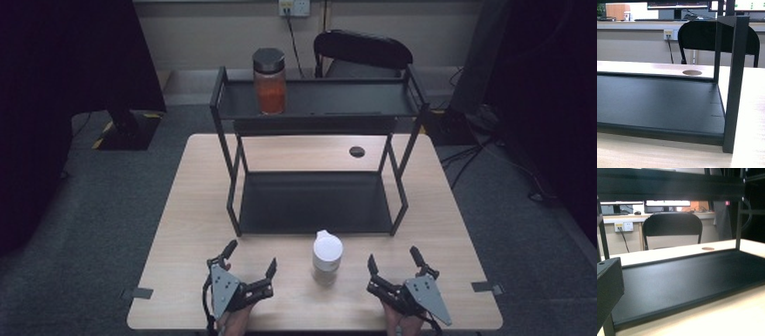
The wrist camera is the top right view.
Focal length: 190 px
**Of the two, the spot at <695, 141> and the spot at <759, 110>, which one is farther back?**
spot at <759, 110>

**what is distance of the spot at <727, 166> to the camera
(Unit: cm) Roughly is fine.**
19

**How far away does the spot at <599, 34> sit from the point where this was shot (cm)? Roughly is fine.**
166

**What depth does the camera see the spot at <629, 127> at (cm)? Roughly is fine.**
22

